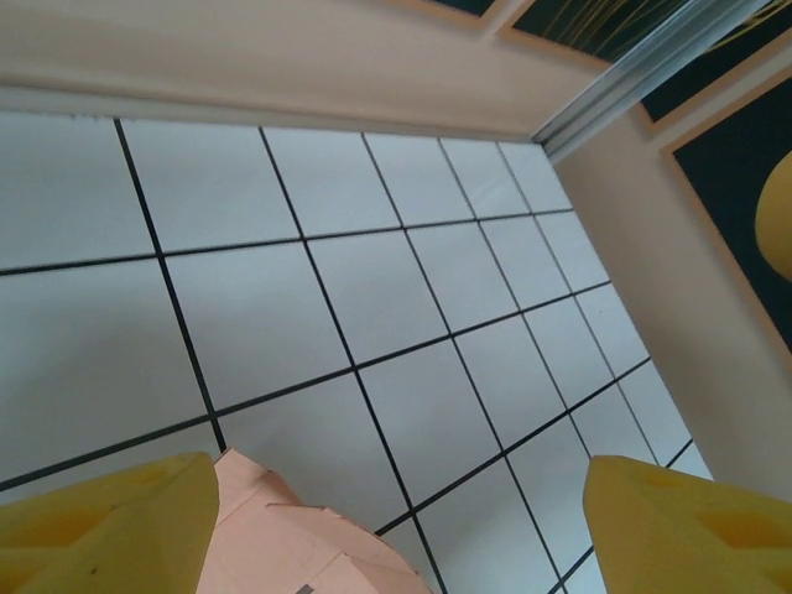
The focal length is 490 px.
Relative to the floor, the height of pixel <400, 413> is 0.0 centimetres.
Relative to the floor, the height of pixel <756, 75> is 20.9 centimetres.
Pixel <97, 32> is 3.3 centimetres above the floor.
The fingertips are 19.7 centimetres off the floor.
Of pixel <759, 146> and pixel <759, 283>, pixel <759, 283> is lower.
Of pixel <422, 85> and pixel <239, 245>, pixel <422, 85> is higher.
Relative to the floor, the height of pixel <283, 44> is 4.9 centimetres.
